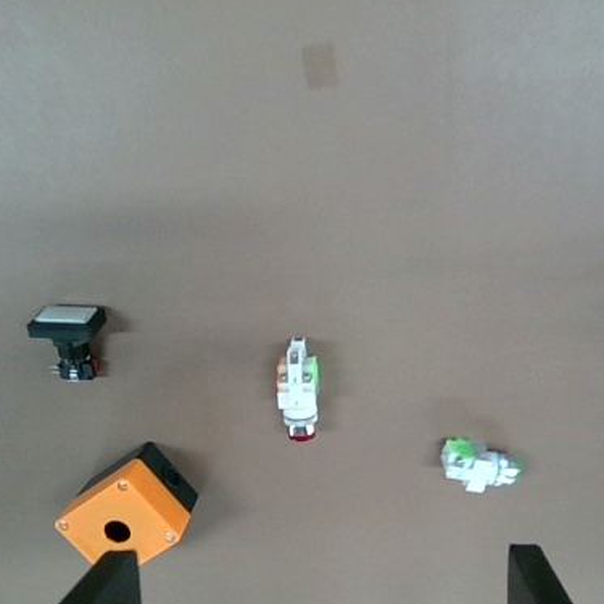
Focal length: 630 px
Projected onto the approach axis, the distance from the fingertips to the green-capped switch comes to 0.343 meters.
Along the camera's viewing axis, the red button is 0.495 meters out.
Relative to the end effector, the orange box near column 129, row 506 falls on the left.
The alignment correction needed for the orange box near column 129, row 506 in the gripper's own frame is 0.177 meters to the left and 0.108 meters down.
